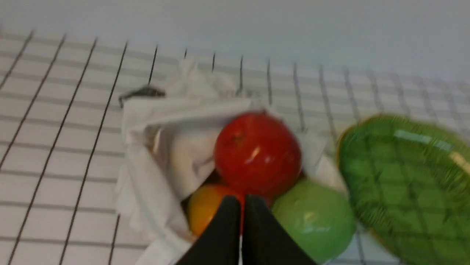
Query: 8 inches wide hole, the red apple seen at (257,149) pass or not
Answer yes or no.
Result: yes
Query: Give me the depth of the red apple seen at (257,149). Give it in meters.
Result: 0.275 meters
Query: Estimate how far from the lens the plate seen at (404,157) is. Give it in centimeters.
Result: 49.2 centimeters
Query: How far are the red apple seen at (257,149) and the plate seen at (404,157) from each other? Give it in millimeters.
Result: 316 millimeters
